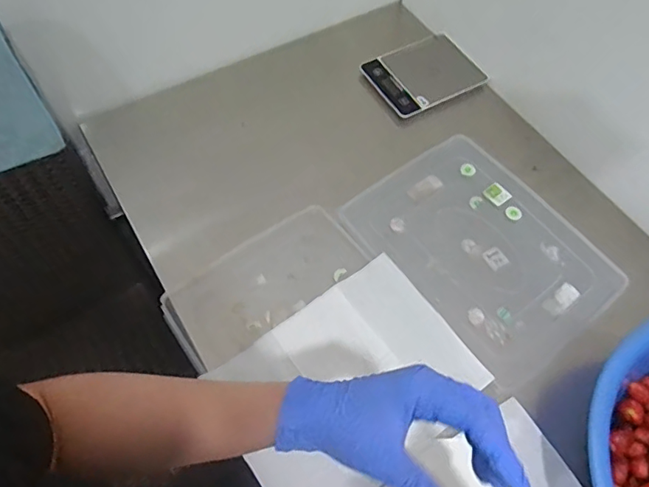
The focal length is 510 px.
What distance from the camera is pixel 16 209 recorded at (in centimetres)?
68.9

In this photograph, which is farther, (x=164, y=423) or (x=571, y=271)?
(x=571, y=271)

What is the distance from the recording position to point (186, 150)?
0.859 meters

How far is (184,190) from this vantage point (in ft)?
2.681

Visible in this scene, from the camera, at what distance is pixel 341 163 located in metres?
0.813

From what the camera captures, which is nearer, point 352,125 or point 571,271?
point 571,271

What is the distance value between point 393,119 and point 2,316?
2.206 ft

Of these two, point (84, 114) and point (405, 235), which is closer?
point (405, 235)

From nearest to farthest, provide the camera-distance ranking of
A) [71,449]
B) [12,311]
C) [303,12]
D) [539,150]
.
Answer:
1. [71,449]
2. [12,311]
3. [539,150]
4. [303,12]

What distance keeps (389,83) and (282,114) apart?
0.635ft

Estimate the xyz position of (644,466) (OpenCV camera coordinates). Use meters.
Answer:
(0.354, 0.246, 0.565)

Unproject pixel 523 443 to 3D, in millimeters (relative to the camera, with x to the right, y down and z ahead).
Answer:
(236, 237, 608)

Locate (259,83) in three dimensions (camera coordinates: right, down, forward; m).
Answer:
(-0.114, -0.281, 0.901)

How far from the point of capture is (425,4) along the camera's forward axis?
3.325ft

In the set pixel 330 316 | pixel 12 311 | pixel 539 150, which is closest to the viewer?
pixel 330 316

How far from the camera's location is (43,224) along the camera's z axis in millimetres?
711

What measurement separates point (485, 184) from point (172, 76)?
0.569 metres

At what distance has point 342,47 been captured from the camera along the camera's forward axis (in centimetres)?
90.2

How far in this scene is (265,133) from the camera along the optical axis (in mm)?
865

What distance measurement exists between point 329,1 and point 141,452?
0.826 meters

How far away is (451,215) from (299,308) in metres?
0.279

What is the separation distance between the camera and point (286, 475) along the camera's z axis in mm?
579

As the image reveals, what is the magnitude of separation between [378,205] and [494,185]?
0.626 feet
